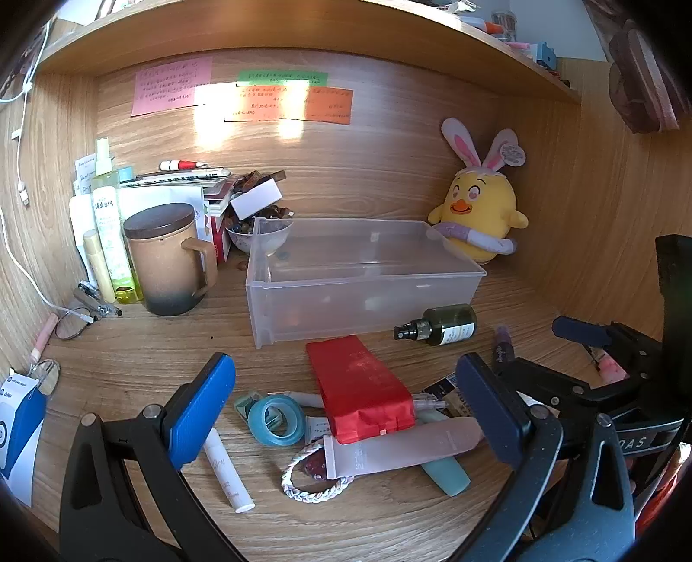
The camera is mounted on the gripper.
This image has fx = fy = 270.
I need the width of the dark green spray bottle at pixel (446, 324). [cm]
4.0
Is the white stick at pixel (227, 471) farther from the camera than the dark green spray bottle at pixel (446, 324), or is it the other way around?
dark green spray bottle
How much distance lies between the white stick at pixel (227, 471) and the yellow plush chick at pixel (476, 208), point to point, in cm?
47.1
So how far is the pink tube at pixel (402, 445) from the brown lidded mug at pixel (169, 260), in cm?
27.0
